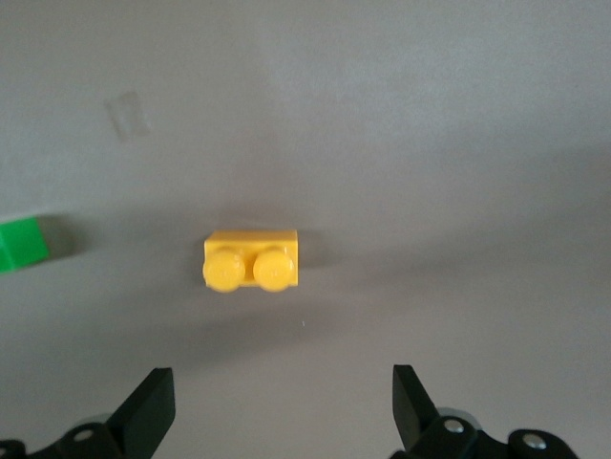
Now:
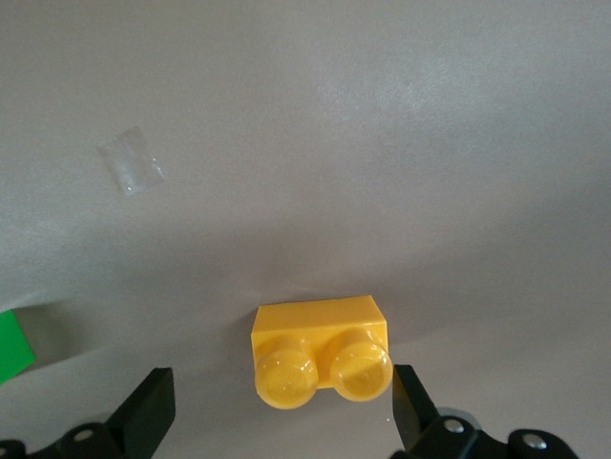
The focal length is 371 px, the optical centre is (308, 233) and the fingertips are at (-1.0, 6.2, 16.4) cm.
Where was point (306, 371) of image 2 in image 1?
[238, 266]
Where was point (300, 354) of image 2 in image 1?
[235, 256]
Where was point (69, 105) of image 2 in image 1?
[85, 69]
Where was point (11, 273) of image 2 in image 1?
[35, 188]
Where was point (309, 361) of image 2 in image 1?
[241, 261]
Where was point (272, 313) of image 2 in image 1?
[222, 233]
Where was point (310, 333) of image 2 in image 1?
[245, 246]
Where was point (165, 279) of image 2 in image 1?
[148, 204]
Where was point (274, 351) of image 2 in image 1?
[218, 252]
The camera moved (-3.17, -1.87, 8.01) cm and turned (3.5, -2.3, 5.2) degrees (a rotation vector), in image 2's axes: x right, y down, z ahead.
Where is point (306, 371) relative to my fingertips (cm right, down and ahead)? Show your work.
In image 1: (238, 266)
Lens distortion: small
Without the rotation = (238, 266) rotated by (-3.5, 2.3, -5.2) degrees = (257, 294)
Parallax in y = 294 − 371 = -77 px
Pixels from centre = 294 − 233 = 61 px
Depth = (focal length × move down − pixels from centre × move ahead) ÷ parallax = (371 × (-1.87) − 61 × 8.01) ÷ (-77) = (-693.77 − 488.61) ÷ (-77) = -1182.38 ÷ (-77) = 15.4 cm
Right of the camera = (x − centre x) × depth ÷ focal length = (306 − 308) × 15.4 ÷ 371 = -0.1 cm
Down from the camera = (y − centre y) × depth ÷ focal length = (371 − 233) × 15.4 ÷ 371 = 5.7 cm
From the fingertips = (right, down, depth) − fingertips = (-0.1, 5.7, 15.4) − (-1.0, 6.2, 16.4) = (0.9, -0.5, -1.0) cm
If I closed now, would that point be between the fingertips? yes
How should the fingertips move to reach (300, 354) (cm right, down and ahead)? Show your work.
In image 1: (235, 256)
Lens distortion: small
Without the rotation = (235, 256) rotated by (-3.5, 2.3, -5.2) degrees = (253, 284)
Parallax in y = 284 − 354 = -70 px
Pixels from centre = 284 − 233 = 51 px
Depth = (focal length × move down − pixels from centre × move ahead) ÷ parallax = (371 × (-1.87) − 51 × 8.01) ÷ (-70) = (-693.77 − 408.51) ÷ (-70) = -1102.28 ÷ (-70) = 15.7 cm
Right of the camera = (x − centre x) × depth ÷ focal length = (300 − 308) × 15.7 ÷ 371 = -0.3 cm
Down from the camera = (y − centre y) × depth ÷ focal length = (354 − 233) × 15.7 ÷ 371 = 5.1 cm
From the fingertips = (right, down, depth) − fingertips = (-0.3, 5.1, 15.7) − (-1.0, 6.2, 16.4) = (0.7, -1.1, -0.7) cm
If I closed now, would that point be between the fingertips? maybe
